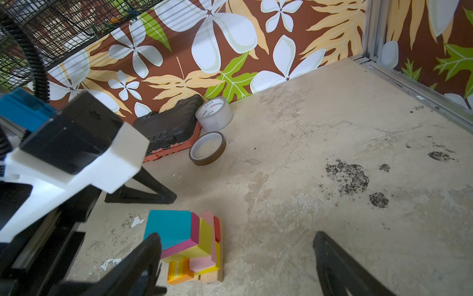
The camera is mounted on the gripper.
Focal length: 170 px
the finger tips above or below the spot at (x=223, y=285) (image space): Above
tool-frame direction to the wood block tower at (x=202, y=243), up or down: Down
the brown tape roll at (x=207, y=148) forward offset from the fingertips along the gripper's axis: 302 mm
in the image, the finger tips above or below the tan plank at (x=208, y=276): Above
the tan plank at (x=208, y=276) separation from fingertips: 151 mm
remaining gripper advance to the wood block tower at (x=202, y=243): 58 mm
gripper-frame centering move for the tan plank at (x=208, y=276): Left: 32 mm, then down: 137 mm
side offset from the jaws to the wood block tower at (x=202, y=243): Left: 35 mm
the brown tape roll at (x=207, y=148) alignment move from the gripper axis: Left: 65 mm, then down: 100 mm
